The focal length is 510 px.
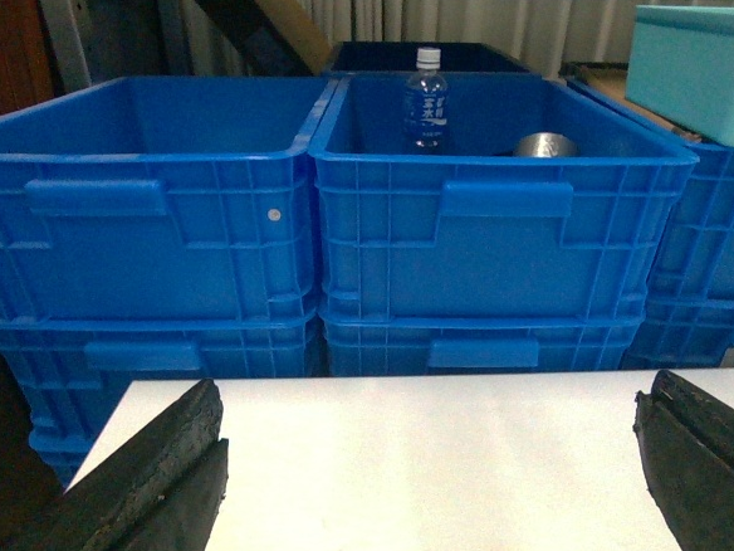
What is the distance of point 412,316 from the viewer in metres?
0.478

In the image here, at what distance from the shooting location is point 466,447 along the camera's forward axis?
414mm

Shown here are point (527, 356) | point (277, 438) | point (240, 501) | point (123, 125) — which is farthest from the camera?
point (123, 125)

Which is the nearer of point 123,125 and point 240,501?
point 240,501

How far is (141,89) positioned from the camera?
0.738 meters

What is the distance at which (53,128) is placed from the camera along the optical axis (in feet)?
1.857

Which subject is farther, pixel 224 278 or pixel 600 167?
pixel 224 278

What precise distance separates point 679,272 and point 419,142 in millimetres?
379

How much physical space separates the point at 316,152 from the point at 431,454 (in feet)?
0.850

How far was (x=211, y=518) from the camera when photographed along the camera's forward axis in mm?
98

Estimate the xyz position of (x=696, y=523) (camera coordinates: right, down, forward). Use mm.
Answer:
(54, 41, 81)

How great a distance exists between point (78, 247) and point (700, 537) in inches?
18.41

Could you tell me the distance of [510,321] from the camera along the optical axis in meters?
0.475

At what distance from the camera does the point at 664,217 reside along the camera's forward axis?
0.428 metres

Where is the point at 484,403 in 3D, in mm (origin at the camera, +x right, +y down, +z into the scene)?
(106, 116, 455)

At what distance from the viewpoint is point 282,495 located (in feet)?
1.244

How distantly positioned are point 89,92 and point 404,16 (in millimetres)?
1367

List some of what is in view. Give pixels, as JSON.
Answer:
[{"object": "pale curtain", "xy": [480, 22]}]
